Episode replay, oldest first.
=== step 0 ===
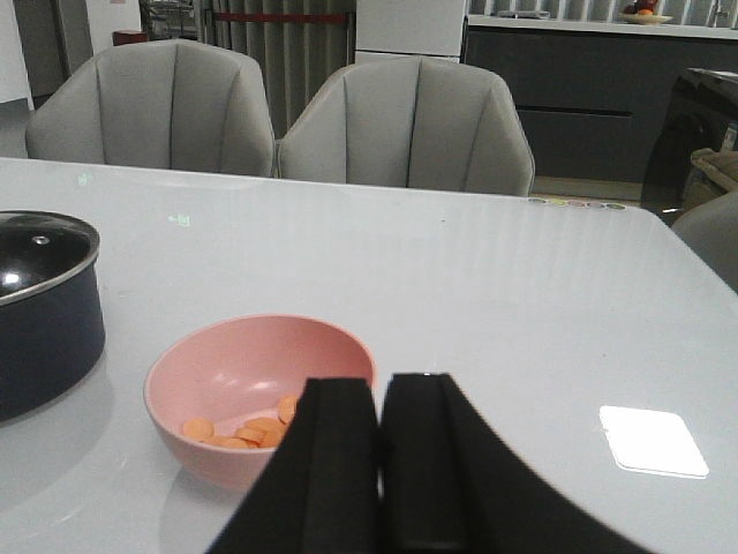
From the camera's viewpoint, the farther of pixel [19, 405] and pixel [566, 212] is pixel [566, 212].
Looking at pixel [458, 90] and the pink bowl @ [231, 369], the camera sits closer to the pink bowl @ [231, 369].
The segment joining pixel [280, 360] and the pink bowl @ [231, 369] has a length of 3.5cm.
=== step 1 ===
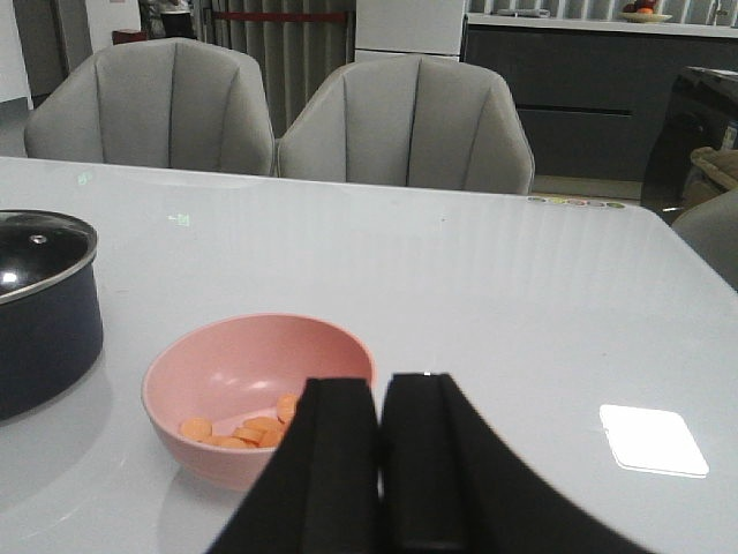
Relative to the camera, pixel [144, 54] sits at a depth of 112.6cm.
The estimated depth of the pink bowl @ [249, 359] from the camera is 40.4cm.
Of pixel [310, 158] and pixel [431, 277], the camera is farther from pixel [310, 158].
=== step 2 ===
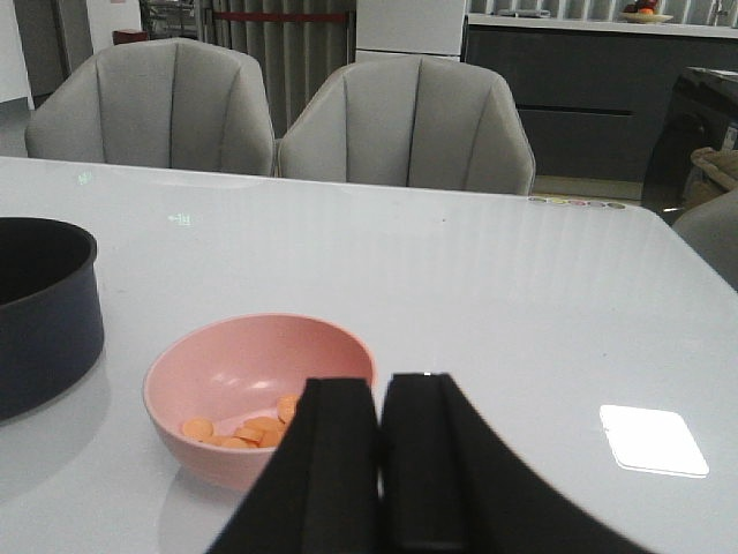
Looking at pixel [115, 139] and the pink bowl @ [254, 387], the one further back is pixel [115, 139].
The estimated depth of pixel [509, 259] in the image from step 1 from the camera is 64.6cm.
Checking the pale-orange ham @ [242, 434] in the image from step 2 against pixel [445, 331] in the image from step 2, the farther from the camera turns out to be pixel [445, 331] in the image from step 2.
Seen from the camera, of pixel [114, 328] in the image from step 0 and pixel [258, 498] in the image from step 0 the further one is pixel [114, 328] in the image from step 0.
